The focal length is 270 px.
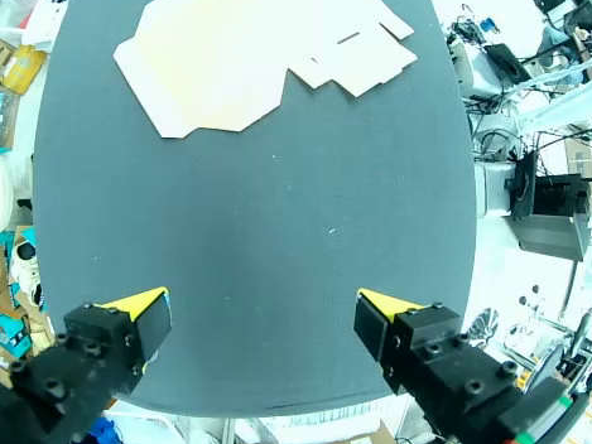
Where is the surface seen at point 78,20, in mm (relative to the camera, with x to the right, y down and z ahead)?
(-341, -322, 223)

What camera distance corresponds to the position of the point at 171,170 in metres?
0.257

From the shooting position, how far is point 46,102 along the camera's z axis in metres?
0.229

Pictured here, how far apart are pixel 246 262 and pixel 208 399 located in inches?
6.91

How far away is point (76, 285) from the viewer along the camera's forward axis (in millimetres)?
246

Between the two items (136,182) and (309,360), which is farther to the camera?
(309,360)

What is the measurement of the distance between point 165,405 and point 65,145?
34.8 centimetres

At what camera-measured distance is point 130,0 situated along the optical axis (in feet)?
0.768

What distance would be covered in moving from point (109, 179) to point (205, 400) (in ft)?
0.927

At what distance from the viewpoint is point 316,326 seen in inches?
10.99

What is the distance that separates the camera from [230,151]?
0.863 feet

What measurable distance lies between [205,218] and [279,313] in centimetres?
12.8

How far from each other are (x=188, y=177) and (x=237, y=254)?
96mm

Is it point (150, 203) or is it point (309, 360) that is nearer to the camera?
point (150, 203)

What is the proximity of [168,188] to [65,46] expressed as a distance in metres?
0.324

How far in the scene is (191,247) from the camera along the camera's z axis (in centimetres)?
26.3

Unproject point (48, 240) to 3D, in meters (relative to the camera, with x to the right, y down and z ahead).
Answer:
(-0.325, 0.034, 0.240)

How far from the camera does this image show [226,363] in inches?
10.57

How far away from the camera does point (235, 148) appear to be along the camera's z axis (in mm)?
264

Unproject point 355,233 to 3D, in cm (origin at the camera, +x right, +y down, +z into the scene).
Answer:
(6.4, 1.3, 28.2)
